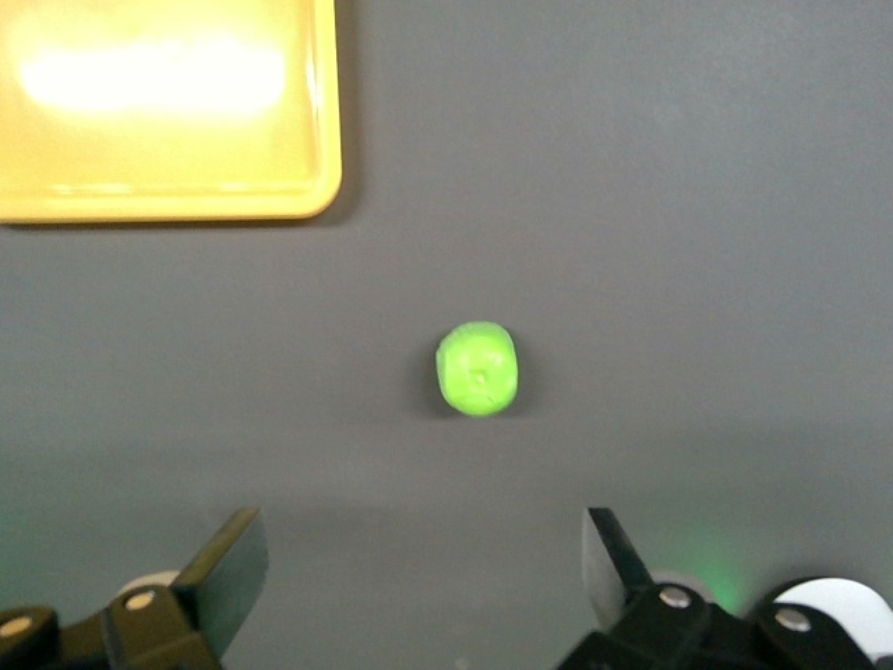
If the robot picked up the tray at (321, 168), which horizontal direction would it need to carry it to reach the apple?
Right

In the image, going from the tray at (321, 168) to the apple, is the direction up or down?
Down

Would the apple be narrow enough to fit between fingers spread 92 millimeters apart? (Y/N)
Y

